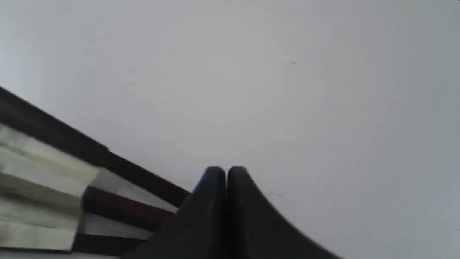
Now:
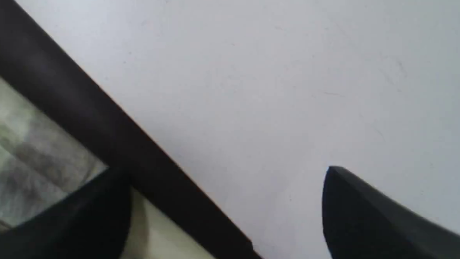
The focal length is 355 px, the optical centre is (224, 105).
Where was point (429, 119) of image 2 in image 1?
[210, 81]
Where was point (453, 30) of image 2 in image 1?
[215, 35]
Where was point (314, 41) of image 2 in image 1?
[135, 54]
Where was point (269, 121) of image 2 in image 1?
[115, 98]
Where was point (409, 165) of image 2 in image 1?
[204, 106]
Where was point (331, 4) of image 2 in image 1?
[142, 34]
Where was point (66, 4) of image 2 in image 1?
out of view
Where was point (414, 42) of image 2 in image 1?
[194, 44]
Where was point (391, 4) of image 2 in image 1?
[176, 29]
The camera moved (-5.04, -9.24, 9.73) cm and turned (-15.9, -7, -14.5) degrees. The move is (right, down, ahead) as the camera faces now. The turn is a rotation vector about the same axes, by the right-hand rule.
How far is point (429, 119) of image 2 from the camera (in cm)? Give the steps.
Match in image 1: (210, 81)
Lens distortion: small
Without the rotation = (210, 81) rotated by (15.9, 7, 14.5) degrees = (274, -19)
Shift in x = 274 − 429 = -155 px
Pixels from centre = 274 − 224 = 50 px
Depth = (focal length × move right − pixels from centre × move ahead) / shift = (355 × (-5.04) − 50 × 9.73) / (-155) = (-1789.2 − 486.5) / (-155) = -2275.7 / (-155) = 14.7 cm
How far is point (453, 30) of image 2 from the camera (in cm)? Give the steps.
Match in image 1: (215, 35)
Lens distortion: small
Without the rotation = (215, 35) rotated by (15.9, 7, 14.5) degrees = (293, -71)
Shift in x = 293 − 453 = -160 px
Pixels from centre = 293 − 224 = 69 px
Depth = (focal length × move right − pixels from centre × move ahead) / shift = (355 × (-5.04) − 69 × 9.73) / (-160) = (-1789.2 − 671.37) / (-160) = -2460.57 / (-160) = 15.4 cm
